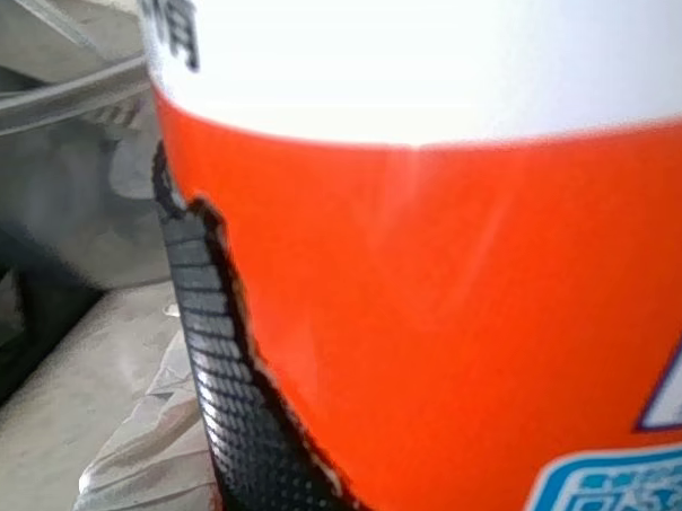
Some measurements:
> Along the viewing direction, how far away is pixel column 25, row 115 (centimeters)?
14.6 cm
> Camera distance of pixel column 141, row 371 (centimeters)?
21.7 cm
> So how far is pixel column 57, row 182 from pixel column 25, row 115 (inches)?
1.3 in
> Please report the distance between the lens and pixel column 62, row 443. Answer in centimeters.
20.0 cm
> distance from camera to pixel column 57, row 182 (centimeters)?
17.8 cm
